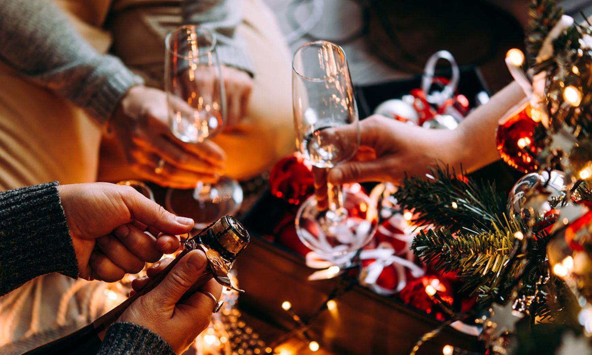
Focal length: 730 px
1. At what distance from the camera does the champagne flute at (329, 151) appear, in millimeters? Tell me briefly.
The champagne flute at (329, 151) has a depth from the camera of 709 mm.
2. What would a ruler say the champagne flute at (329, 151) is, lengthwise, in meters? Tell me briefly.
The maximum extent of the champagne flute at (329, 151) is roughly 0.215 m.
